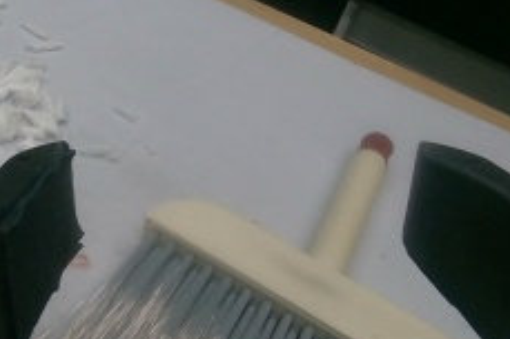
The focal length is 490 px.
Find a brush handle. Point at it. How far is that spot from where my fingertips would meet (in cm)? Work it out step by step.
Where the fingertips would meet: pixel (240, 186), depth ≈ 11.2 cm
Brush handle: pixel (332, 250), depth ≈ 25.6 cm
Ahead = object depth − fingertip depth = 25.6 − 11.2 = 14.4 cm
Right of the fingertips ≈ 6.0 cm
Down from the fingertips ≈ 4.3 cm
Straight-line distance = √(ahead² + right² + down²) = √(14.4² + 6.0² + 4.3²) = 16.2 cm
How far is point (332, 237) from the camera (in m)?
0.26
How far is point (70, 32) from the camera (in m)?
0.37
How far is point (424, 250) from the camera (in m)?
0.09
